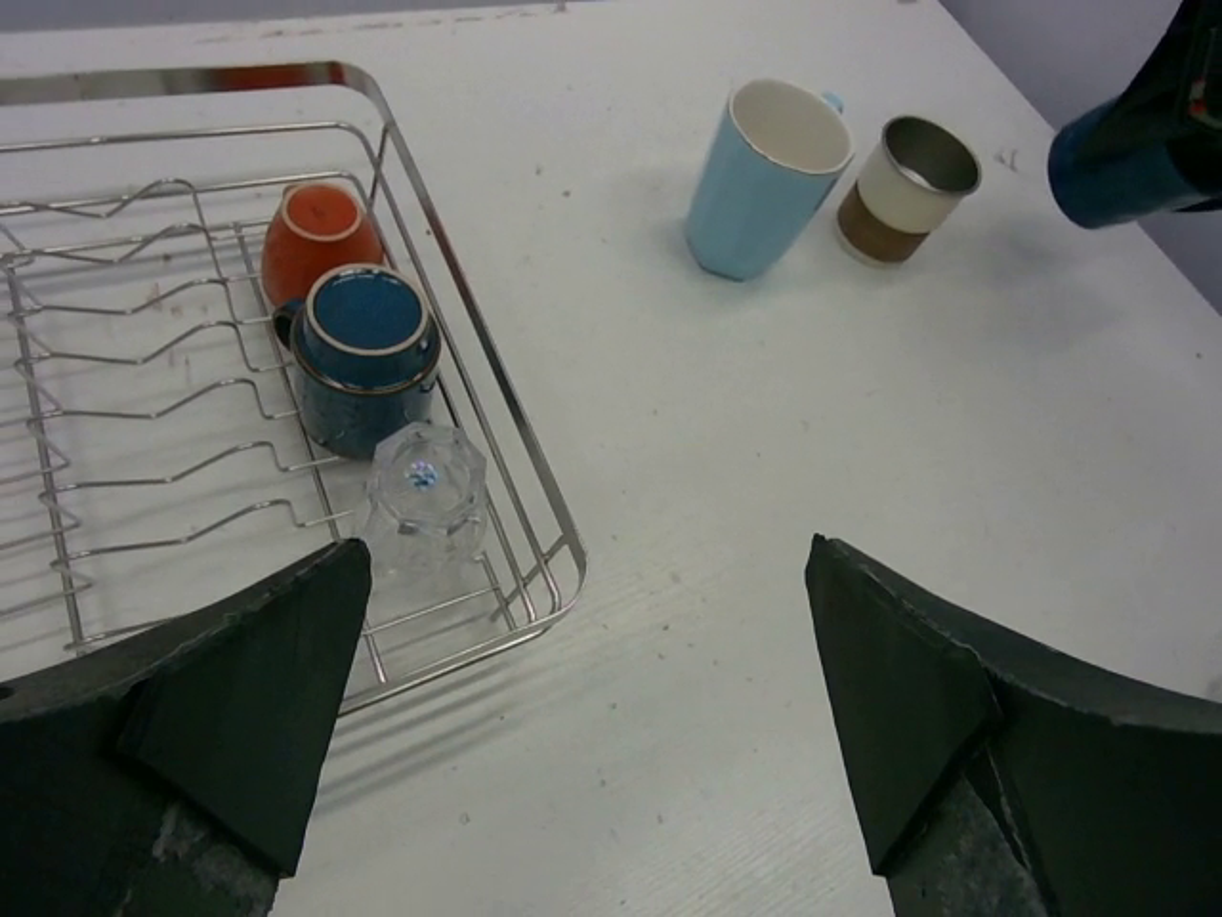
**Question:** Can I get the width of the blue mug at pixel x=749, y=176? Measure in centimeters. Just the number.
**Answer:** 7.5

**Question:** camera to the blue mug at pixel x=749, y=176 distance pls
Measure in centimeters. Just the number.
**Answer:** 43.9

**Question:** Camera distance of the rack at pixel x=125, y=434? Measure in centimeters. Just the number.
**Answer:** 37.3

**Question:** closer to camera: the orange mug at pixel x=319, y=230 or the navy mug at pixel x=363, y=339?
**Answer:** navy mug

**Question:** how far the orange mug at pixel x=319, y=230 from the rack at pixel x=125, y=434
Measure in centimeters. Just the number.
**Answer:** 14.4

